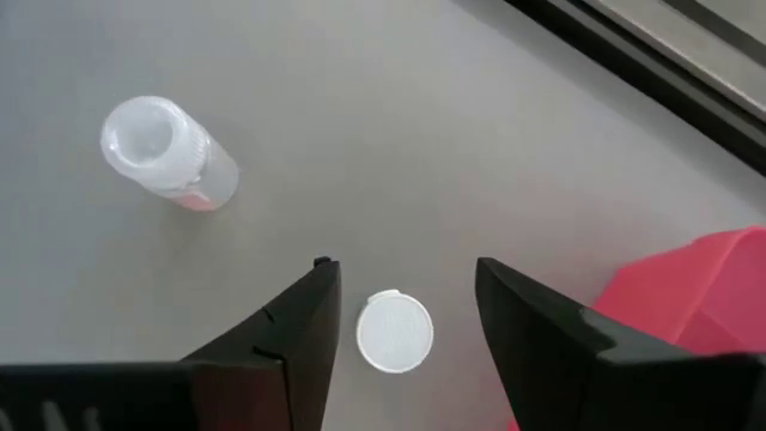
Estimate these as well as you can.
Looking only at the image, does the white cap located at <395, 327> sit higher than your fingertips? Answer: No.
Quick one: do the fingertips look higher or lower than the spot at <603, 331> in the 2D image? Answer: Higher.
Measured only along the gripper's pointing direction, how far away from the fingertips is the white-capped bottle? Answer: 4 centimeters.
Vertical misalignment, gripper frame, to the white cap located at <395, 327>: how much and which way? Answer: Down by 6 centimeters.
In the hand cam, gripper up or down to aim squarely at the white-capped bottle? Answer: Up.
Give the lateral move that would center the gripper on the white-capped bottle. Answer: Left by 9 centimeters.
